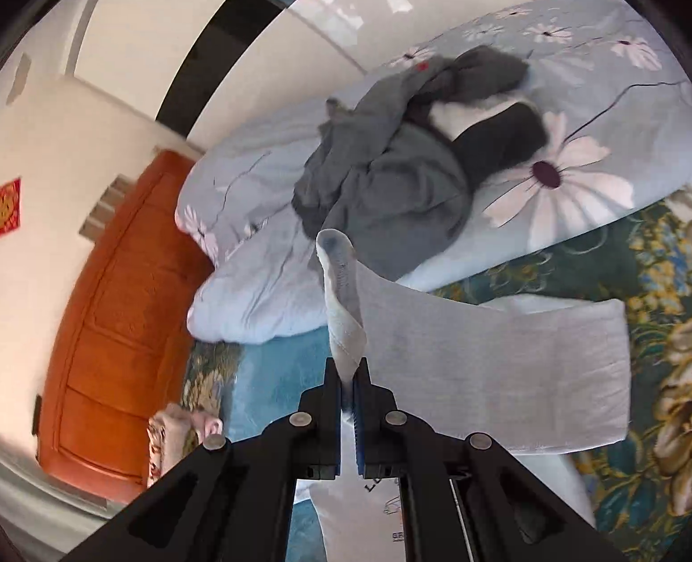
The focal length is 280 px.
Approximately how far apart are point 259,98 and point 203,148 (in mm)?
573

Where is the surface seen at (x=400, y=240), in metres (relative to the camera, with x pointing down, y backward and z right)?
(-0.048, -0.318, 0.064)

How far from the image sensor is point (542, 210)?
0.724 feet

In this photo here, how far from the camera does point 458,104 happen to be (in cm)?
28.6

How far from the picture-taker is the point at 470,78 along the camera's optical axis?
266mm

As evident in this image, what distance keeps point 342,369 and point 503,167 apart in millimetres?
303

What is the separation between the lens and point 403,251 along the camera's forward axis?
318mm

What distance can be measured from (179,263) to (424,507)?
51.67 inches

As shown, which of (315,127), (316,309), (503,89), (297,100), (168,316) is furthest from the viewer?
(297,100)

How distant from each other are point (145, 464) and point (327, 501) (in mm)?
983

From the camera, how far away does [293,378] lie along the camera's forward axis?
47.4cm

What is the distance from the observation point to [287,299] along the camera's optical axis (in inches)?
19.96

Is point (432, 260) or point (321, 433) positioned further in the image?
point (432, 260)

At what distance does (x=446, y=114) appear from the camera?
0.285 m

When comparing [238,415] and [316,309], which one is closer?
[316,309]

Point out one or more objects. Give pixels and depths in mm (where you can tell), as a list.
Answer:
- pale blue floral duvet (589, 175)
- orange wooden door (111, 309): 806 mm

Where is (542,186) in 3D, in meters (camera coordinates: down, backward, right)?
(-0.104, -0.225, 0.209)

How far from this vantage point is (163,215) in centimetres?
108.1
